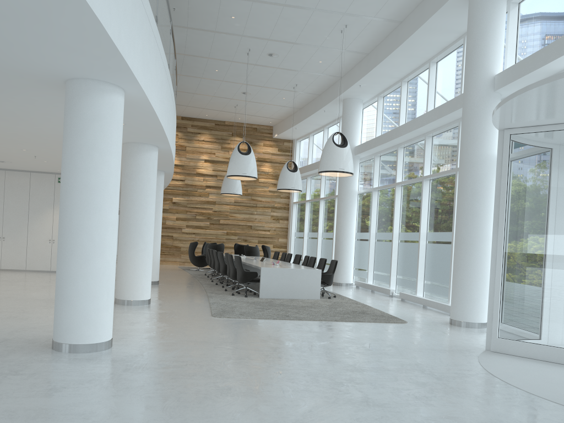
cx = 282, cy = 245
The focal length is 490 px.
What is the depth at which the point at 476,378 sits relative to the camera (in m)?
5.41

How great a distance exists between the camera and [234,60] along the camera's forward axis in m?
14.7

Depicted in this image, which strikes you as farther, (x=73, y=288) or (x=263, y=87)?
(x=263, y=87)

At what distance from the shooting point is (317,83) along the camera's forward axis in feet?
53.6

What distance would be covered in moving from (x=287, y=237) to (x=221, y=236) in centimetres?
311

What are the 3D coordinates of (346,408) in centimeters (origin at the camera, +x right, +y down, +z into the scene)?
(55, 140, 417)

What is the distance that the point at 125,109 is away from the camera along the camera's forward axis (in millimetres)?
6815

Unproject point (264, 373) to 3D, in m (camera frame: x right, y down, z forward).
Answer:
(-0.18, 1.34, 5.12)

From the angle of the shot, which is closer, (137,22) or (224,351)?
(137,22)

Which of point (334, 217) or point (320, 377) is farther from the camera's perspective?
point (334, 217)

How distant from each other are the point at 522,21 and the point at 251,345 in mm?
7708

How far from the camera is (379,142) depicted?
14.1 meters

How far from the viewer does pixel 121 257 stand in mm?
9329

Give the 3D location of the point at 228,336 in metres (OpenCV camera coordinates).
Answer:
(-0.76, 1.29, 6.94)

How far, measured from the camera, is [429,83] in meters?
12.3

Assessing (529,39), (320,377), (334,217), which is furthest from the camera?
(334,217)

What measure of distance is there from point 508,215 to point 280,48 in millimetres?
9018

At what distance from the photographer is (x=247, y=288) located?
11.8 m

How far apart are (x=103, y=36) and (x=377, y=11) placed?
853cm

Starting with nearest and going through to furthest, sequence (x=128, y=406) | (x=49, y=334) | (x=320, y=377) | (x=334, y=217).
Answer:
(x=128, y=406) → (x=320, y=377) → (x=49, y=334) → (x=334, y=217)

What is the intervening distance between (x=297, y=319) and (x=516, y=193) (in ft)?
13.5

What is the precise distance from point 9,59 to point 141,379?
351 centimetres

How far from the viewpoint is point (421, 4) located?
10558 millimetres
